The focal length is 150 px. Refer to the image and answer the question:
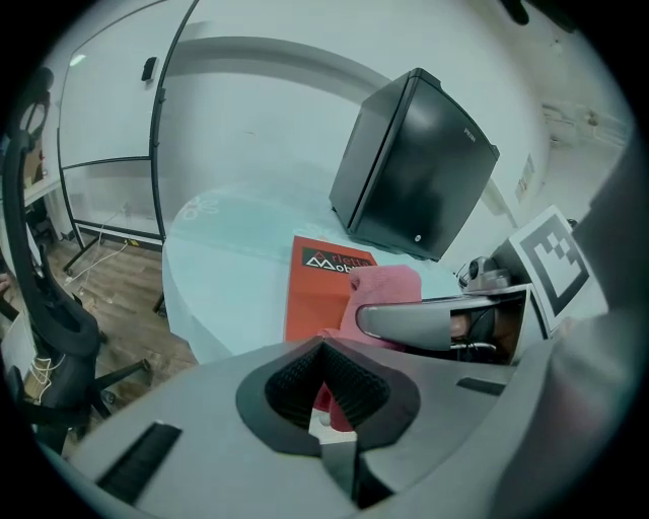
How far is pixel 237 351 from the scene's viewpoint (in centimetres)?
13.3

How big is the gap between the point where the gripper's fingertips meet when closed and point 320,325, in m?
0.049

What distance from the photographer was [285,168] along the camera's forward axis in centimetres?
80.6

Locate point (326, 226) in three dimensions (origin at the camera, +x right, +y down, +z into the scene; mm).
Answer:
(6, -100, 461)

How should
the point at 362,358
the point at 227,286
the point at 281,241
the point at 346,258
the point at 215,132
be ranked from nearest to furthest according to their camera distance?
the point at 362,358 → the point at 227,286 → the point at 346,258 → the point at 281,241 → the point at 215,132

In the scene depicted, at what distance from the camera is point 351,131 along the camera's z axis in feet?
2.395

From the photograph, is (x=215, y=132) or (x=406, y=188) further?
(x=215, y=132)

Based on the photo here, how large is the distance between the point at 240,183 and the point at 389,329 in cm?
72.9

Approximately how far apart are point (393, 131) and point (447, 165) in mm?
181

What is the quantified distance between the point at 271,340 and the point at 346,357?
0.113 meters

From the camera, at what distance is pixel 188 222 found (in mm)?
270

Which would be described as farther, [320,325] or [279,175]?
[279,175]

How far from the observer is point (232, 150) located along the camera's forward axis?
0.688 meters

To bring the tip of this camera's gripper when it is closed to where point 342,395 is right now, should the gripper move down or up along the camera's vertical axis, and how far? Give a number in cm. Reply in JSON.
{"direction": "down", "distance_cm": 3.2}

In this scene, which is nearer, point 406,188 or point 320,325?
point 320,325

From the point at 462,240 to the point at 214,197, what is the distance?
2.216 metres

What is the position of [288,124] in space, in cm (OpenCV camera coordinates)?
(-19.5, -73.9, 66.5)

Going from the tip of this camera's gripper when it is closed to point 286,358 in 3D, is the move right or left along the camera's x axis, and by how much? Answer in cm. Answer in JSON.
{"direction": "left", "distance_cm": 2.8}

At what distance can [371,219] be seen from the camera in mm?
388

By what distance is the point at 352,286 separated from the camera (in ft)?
0.458

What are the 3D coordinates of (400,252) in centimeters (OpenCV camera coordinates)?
(24.9, -2.0, 47.3)

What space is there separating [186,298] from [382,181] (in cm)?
43.3

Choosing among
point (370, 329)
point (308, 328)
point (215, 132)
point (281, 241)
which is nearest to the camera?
point (370, 329)

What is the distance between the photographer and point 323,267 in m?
0.237

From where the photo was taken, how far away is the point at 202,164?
686 mm

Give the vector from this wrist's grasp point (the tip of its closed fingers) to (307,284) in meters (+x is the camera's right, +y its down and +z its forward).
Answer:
(-0.029, -0.020, 0.088)

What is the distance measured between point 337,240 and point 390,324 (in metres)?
0.322
